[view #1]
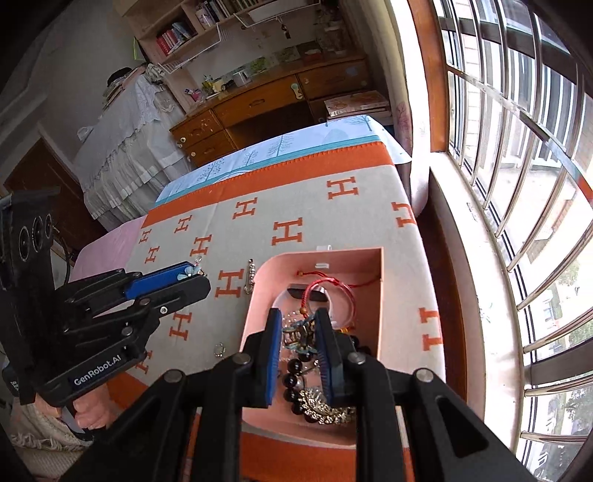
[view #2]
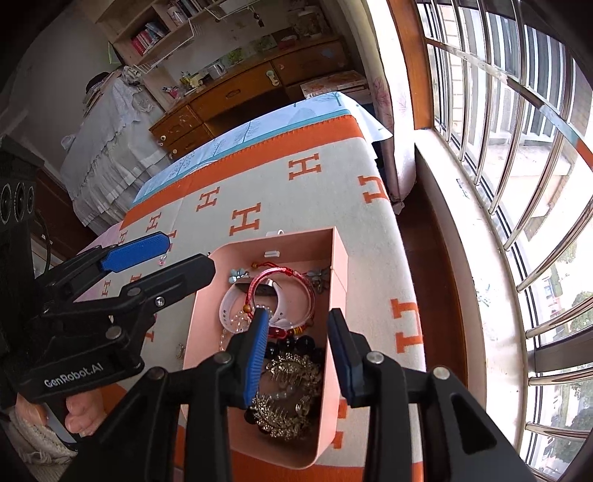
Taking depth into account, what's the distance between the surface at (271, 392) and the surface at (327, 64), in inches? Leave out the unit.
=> 45.4
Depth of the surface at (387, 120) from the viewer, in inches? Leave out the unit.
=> 22.9
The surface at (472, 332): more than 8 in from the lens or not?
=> yes
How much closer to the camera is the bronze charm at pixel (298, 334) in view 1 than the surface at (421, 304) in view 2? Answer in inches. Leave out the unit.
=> 22.7
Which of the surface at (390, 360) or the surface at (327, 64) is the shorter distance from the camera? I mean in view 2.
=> surface at (390, 360)
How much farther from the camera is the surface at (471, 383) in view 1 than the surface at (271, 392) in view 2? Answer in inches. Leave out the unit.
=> 10.7
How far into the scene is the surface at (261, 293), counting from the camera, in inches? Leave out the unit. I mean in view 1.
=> 9.5
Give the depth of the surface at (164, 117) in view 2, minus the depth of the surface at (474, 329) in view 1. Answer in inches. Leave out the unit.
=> 19.3
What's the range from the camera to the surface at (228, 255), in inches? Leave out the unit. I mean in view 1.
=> 13.7
